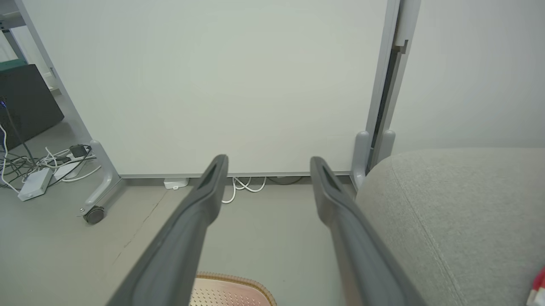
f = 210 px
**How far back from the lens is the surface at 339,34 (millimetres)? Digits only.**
518

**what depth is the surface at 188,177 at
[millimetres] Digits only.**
817

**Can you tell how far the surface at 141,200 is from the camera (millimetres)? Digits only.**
811

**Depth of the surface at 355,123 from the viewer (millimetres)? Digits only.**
649

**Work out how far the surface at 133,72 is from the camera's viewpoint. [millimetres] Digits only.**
603

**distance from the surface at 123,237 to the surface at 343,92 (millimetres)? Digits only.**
839

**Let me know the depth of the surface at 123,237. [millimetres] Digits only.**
672

